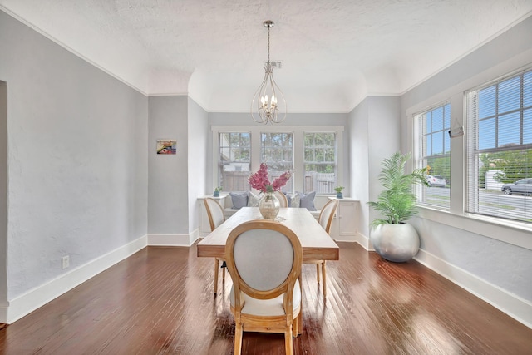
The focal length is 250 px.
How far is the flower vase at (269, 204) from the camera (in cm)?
246.7
